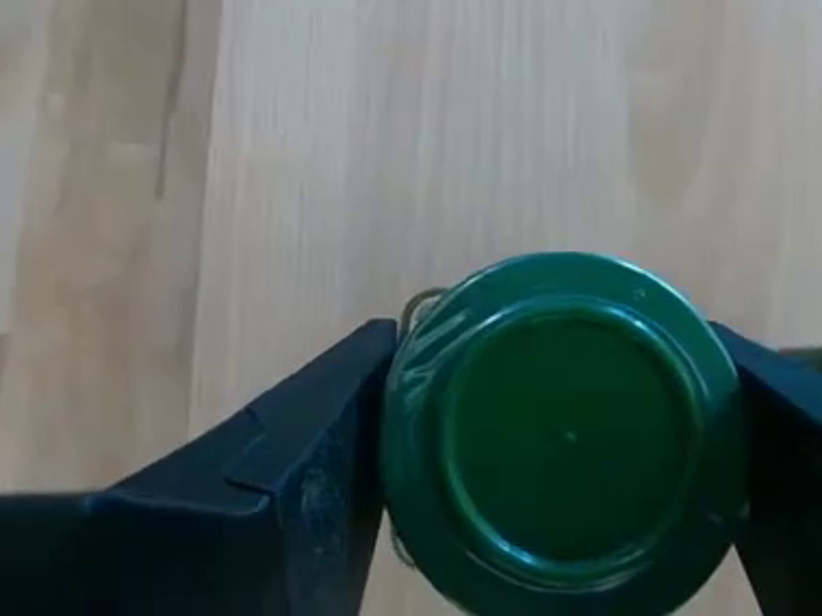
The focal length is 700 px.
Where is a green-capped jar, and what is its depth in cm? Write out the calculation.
Pixel: (564, 426)
Edge pixels: (382, 433), (745, 433)
Apparent size = 745 - 382 = 363 px
True size: about 4.3 cm
Distance from the camera = focal length * true size / apparent size = 700 * 4.3 / 363 = 8.3 cm
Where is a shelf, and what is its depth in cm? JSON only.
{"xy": [489, 31], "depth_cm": 21.8}
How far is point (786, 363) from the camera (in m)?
0.088
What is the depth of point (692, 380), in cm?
8.2
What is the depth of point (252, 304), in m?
0.195
